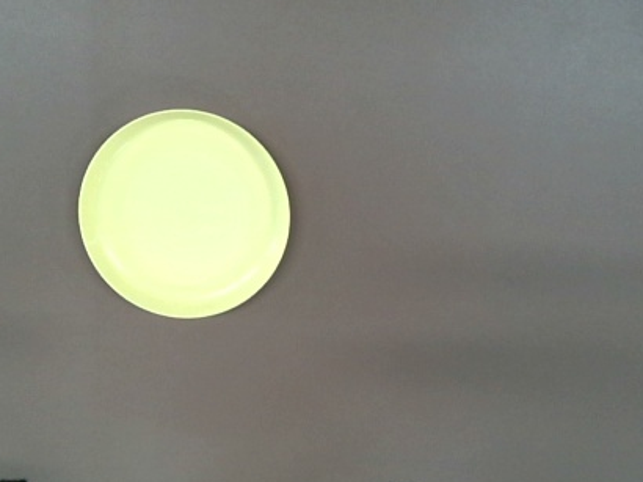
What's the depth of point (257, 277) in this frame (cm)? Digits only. 54.6
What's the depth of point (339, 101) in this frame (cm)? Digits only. 53.3
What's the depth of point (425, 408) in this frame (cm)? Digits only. 59.9
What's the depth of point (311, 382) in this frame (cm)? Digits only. 58.2
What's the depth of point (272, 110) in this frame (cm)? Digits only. 52.9
